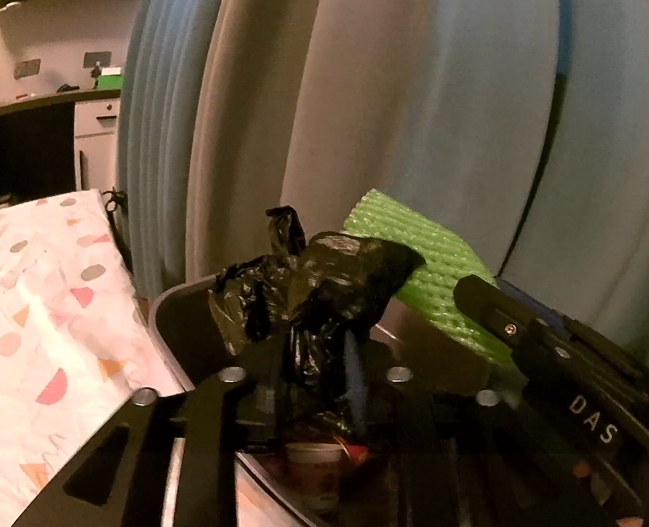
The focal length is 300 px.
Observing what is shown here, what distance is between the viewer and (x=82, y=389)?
0.474 ft

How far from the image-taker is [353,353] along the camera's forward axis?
9.6cm

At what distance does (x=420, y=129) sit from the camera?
26.3 centimetres

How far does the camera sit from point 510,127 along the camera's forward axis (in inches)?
7.40

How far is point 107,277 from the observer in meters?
0.248

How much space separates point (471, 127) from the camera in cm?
21.3

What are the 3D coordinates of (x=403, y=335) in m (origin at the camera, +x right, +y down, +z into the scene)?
(0.086, 0.079, 0.306)

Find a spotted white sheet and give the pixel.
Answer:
(21,327)

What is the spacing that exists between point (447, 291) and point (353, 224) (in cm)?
5.6

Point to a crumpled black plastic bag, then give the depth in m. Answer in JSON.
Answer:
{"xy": [316, 283], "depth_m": 0.109}

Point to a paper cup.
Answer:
[313,471]

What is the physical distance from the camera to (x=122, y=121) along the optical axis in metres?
0.800

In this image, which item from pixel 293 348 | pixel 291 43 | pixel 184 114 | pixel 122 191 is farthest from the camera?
pixel 122 191

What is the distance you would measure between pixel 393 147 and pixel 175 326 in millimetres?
268

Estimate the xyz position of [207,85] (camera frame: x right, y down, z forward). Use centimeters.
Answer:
(-14.3, -21.7, 29.1)

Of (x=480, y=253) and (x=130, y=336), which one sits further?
(x=480, y=253)

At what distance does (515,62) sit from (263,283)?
258 millimetres

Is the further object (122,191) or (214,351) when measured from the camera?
(122,191)

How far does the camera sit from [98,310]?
0.687 feet

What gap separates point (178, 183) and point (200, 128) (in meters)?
0.147

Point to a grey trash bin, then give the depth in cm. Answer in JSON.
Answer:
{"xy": [176, 327], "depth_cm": 20.7}
